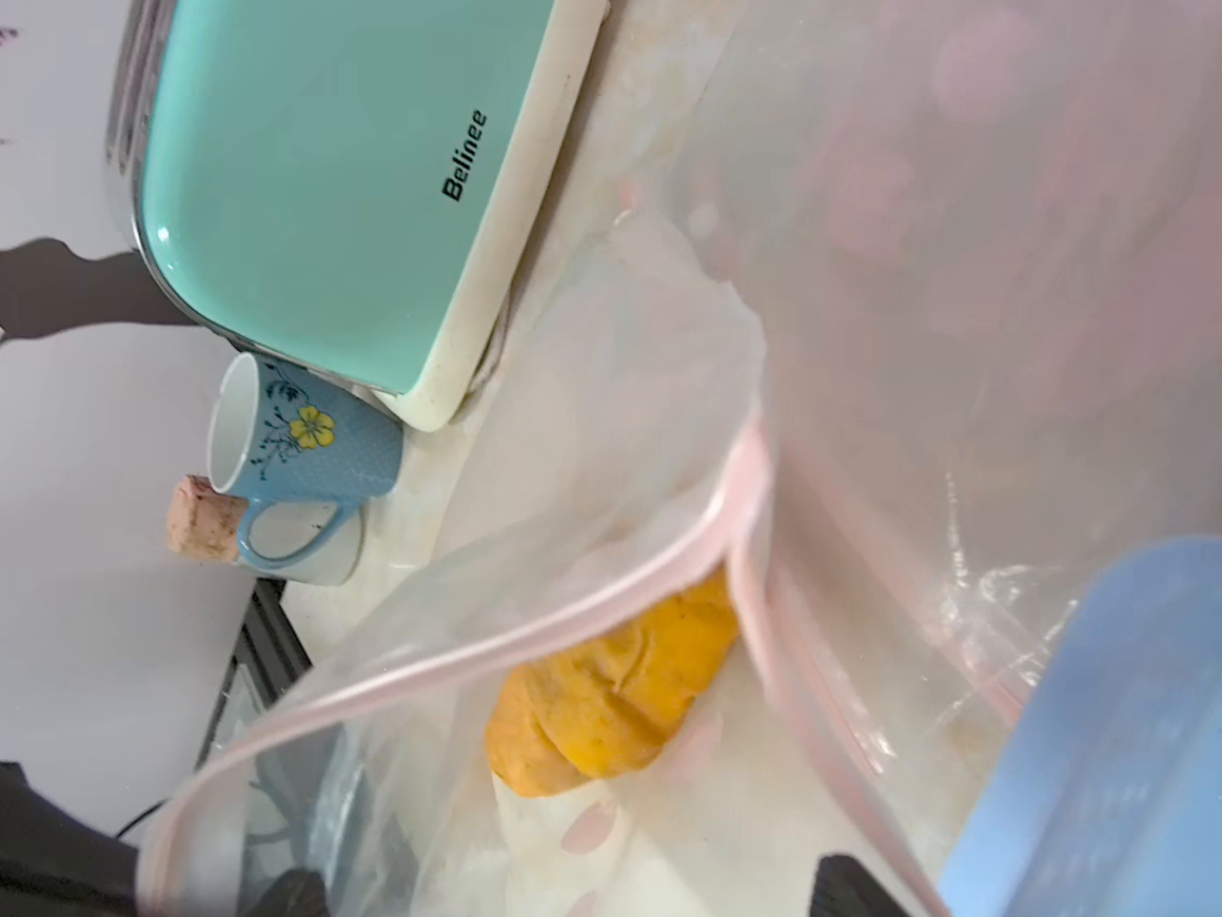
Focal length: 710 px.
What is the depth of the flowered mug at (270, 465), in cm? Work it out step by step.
Physical span ~ 10.6 cm
Edges: (209, 449), (376, 495)
Span in the image = sqrt((376 - 209)**2 + (495 - 449)**2) = 173 px
Depth = focal length * physical span / span in the image = 710 * 10.6 / 173 = 43.5 cm
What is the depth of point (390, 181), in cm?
35.0
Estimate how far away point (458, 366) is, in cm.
40.3
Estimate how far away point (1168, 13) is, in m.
0.20
